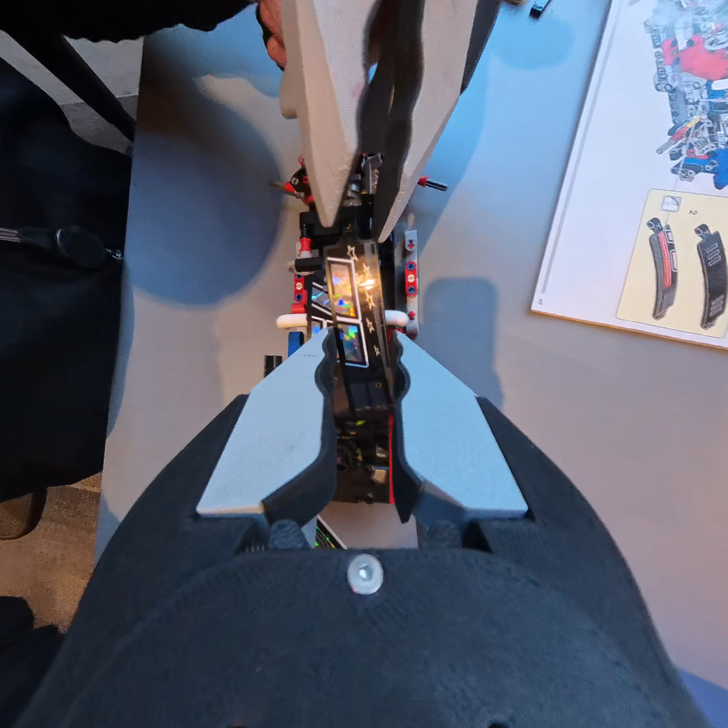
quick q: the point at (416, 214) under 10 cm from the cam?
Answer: No
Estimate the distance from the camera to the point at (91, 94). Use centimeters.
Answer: 45.9
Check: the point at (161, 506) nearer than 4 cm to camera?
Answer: No
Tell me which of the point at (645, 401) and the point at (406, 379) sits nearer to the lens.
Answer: point at (406, 379)
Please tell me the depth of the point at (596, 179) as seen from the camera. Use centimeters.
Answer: 20.1
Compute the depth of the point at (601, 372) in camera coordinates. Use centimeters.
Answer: 19.9
